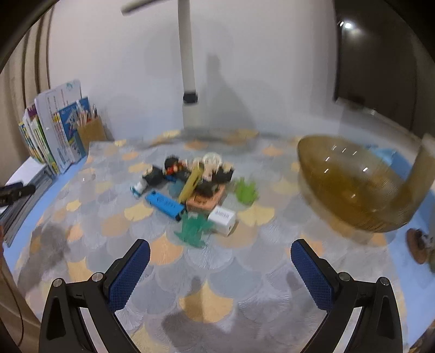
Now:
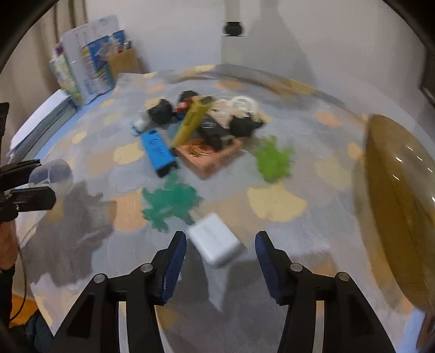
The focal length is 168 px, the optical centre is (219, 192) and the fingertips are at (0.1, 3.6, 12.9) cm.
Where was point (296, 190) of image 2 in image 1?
[265, 205]
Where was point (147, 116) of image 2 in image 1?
[144, 181]
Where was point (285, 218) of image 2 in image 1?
[266, 221]
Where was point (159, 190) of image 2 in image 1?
[183, 229]
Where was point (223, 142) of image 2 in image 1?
[213, 190]
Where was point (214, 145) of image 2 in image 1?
[207, 193]
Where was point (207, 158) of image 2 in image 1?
[210, 202]
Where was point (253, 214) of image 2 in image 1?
[246, 225]
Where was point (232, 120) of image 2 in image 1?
[212, 174]
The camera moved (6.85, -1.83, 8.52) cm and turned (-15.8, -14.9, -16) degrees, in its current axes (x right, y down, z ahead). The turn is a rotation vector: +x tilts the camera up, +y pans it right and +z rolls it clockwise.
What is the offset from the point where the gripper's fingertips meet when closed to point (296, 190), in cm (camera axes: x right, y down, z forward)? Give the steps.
Match in image 1: (265, 205)
Lens distortion: too large to triangulate
Estimated depth ≈ 16.0 cm
Right of the camera ≈ 7.9 cm
Down from the camera ≈ -0.1 cm
From the fingertips = (right, down, depth) - fingertips = (7.9, -0.1, 16.0) - (0.1, 3.6, 12.9) = (7.8, -3.7, 3.1) cm
Would closing now pinch that exact spot? no
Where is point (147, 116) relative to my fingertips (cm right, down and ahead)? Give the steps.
Match in image 1: (144, 181)
Lens distortion: too large to triangulate
Estimated depth ≈ 22.8 cm
Right of the camera ≈ -11.4 cm
Down from the camera ≈ -11.9 cm
From the fingertips = (right, down, depth) - fingertips = (-11.4, -11.9, 22.8) - (0.1, 3.6, 12.9) = (-11.5, -15.5, 9.9) cm
Would closing now pinch that exact spot? no
